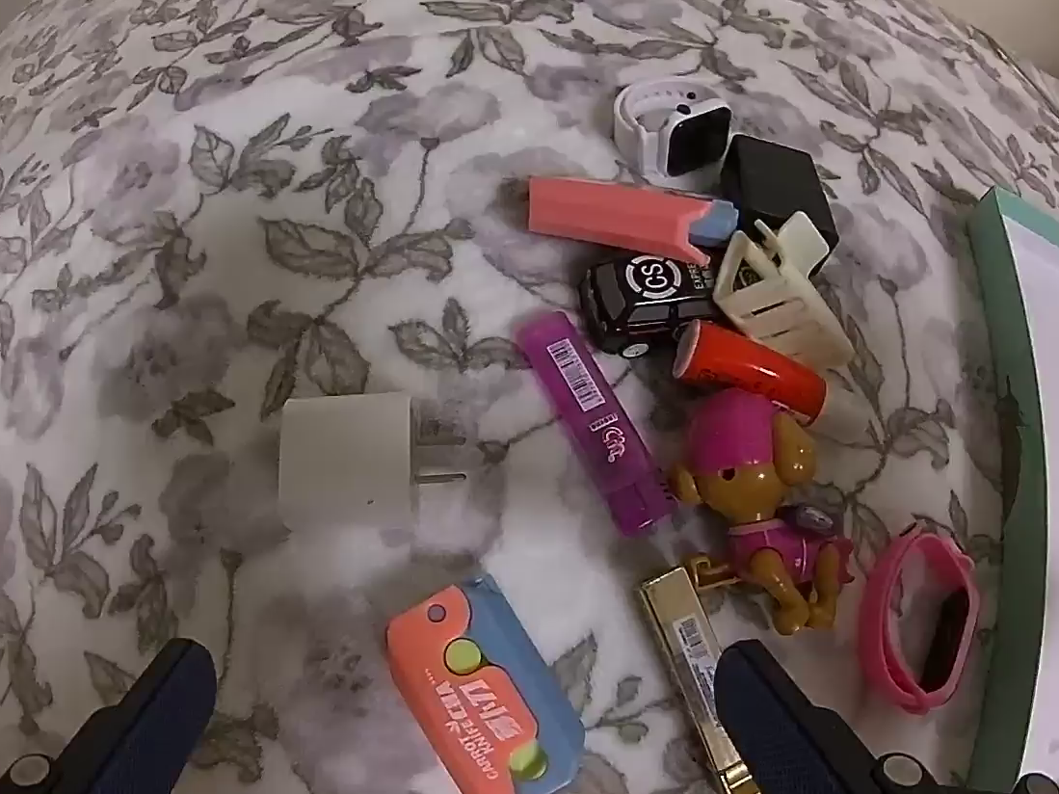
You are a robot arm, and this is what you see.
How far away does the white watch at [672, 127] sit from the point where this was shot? The camera is 195 mm from the white watch at [672, 127].
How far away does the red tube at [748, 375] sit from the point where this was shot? The camera is 173 mm from the red tube at [748, 375].
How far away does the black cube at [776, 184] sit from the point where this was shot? The camera is 185 mm from the black cube at [776, 184].
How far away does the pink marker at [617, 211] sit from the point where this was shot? The camera is 172 mm from the pink marker at [617, 211].
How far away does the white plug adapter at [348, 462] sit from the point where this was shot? The camera is 176 mm from the white plug adapter at [348, 462].
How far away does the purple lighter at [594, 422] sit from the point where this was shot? The camera is 187 mm from the purple lighter at [594, 422].
